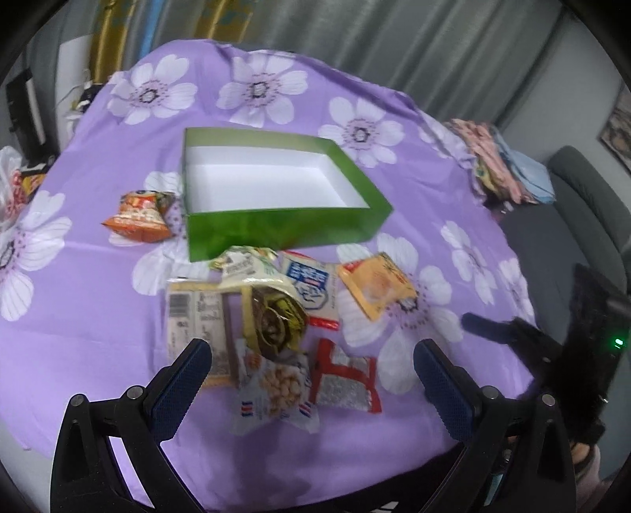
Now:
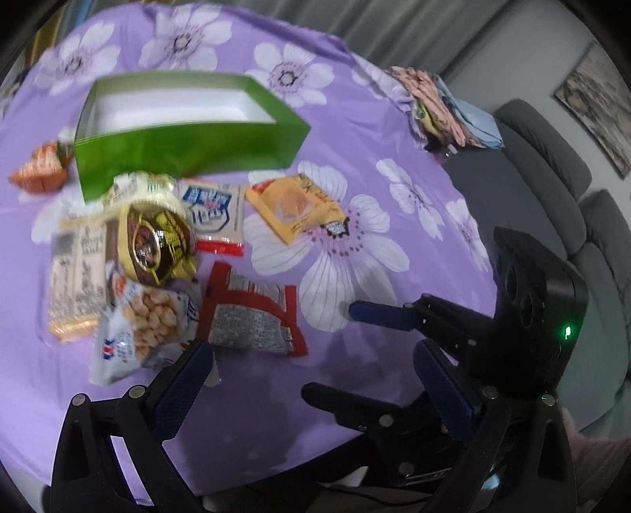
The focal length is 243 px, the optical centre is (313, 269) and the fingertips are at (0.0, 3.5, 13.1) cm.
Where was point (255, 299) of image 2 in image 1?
[352, 372]
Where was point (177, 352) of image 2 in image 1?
[296, 411]
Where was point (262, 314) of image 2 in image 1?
[356, 383]
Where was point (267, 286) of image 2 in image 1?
[359, 360]
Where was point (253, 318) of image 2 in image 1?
[350, 386]
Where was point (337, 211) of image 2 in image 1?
[411, 289]
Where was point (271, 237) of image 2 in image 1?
[358, 313]
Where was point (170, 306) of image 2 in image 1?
[295, 379]
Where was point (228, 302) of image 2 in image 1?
[331, 373]
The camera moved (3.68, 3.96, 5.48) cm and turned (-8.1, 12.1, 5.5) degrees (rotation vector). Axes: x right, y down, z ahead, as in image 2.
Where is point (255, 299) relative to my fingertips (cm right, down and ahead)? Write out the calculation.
Same point in image 1: (352, 372)
Lens distortion: too large to triangulate
Depth ≈ 15.8 cm
Right of the camera = (x − centre x) × depth ÷ focal length = (255 − 313) × 15.8 ÷ 243 = -3.8 cm
Down from the camera = (y − centre y) × depth ÷ focal length = (299 − 269) × 15.8 ÷ 243 = 2.0 cm
From the fingertips = (right, down, depth) − fingertips = (-3.8, 2.0, 15.8) − (0.0, 3.5, 13.1) = (-3.8, -1.5, 2.7) cm
Between the fingers? no
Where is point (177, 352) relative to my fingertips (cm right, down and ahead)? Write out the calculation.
Same point in image 1: (296, 411)
Lens distortion: too large to triangulate
Depth ≈ 11.4 cm
Right of the camera ≈ -7.5 cm
Down from the camera ≈ 4.6 cm
From the fingertips = (right, down, depth) − fingertips = (-7.5, 4.6, 11.4) − (0.0, 3.5, 13.1) = (-7.5, 1.1, -1.7) cm
Between the fingers? no
